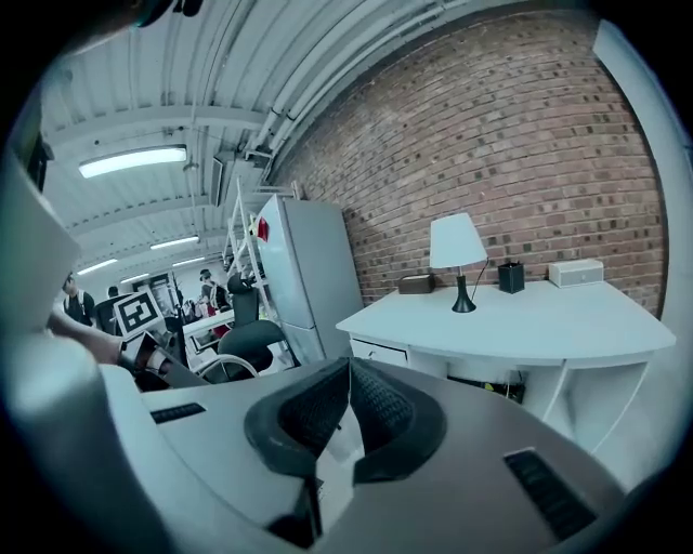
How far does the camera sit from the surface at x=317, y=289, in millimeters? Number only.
1042

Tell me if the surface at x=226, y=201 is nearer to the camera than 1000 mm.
no

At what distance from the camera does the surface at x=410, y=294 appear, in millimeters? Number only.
974

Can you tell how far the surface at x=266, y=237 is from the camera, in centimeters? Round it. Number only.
104

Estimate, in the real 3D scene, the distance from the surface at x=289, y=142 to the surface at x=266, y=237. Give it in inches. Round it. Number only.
57

